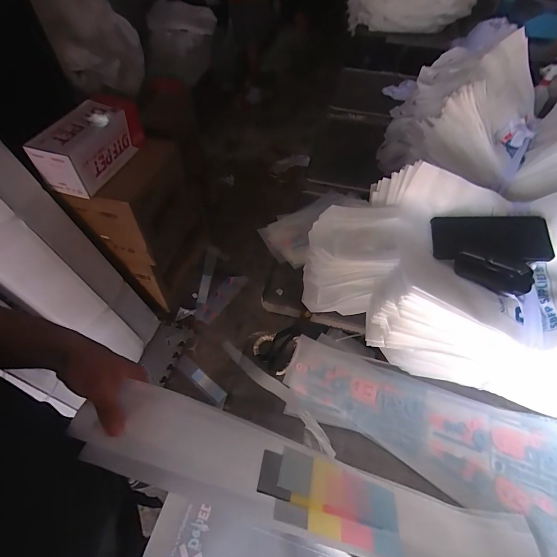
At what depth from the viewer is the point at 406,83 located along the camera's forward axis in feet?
4.506

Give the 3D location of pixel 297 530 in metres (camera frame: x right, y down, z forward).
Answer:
(0.026, 0.351, 0.442)

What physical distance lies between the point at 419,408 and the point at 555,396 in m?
0.204

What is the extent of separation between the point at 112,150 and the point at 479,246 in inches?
43.37

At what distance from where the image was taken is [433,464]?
504 mm

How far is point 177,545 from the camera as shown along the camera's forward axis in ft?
1.402

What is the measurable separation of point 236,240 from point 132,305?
836mm

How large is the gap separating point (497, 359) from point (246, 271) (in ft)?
5.322

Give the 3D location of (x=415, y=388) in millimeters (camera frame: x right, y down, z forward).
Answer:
(243, 196, 563)

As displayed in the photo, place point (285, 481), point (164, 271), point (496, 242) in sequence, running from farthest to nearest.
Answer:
point (164, 271), point (496, 242), point (285, 481)

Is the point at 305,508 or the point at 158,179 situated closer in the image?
the point at 305,508

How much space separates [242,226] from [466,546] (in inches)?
70.73

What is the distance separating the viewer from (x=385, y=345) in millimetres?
437

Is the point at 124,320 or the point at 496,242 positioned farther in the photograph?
the point at 124,320

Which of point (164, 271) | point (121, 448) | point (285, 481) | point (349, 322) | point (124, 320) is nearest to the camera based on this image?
point (121, 448)

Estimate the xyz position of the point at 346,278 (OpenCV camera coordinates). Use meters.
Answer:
(0.110, 0.000, 0.513)

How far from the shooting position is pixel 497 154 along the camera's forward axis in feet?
2.355

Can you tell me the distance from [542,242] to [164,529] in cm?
70.1

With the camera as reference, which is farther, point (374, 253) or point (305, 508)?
point (374, 253)

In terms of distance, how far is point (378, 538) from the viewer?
38.4 centimetres

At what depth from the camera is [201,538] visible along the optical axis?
1.428 feet

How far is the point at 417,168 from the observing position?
0.530 m

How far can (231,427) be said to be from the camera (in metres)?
0.392
